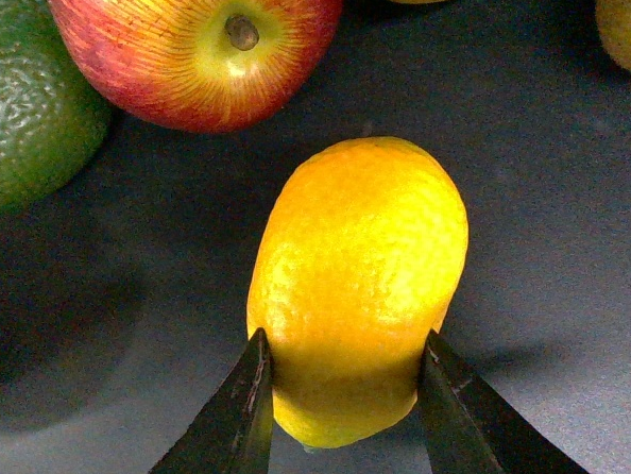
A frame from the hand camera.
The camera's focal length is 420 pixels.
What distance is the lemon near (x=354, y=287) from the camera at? 8.4 cm
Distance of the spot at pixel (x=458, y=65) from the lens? 13.9 cm
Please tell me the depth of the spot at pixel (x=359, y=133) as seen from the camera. 14.3 cm
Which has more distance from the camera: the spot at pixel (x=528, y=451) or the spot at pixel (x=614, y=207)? the spot at pixel (x=614, y=207)
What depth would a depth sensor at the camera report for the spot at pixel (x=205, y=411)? 7.1 cm
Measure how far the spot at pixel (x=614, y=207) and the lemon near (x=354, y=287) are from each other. 9.6 cm
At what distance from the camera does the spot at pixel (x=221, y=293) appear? 15.2 cm
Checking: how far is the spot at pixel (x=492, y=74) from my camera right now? 13.7 cm
